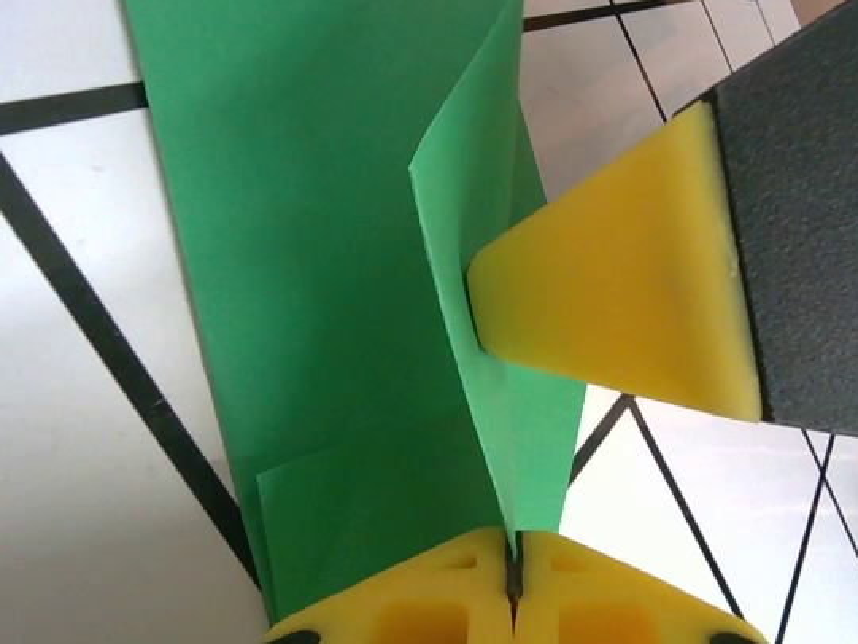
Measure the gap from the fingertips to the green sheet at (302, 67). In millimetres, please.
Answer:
94
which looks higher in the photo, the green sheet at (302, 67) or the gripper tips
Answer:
the green sheet at (302, 67)
